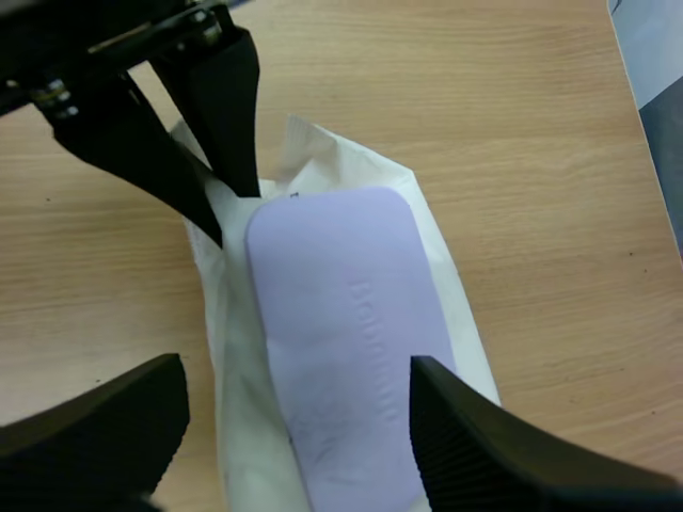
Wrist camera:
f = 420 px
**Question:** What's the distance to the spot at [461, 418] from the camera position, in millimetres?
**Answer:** Looks like 78 mm.

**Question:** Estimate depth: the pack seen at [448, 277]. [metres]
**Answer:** It's roughly 0.173 m from the lens.

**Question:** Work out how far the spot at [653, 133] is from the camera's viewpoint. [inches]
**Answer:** I'd say 12.3 in.

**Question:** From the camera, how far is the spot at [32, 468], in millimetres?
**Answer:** Somewhere near 62 mm.

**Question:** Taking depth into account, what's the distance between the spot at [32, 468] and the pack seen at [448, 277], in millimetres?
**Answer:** About 146 mm, straight-line.

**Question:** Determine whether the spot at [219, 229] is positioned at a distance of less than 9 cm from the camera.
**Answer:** No

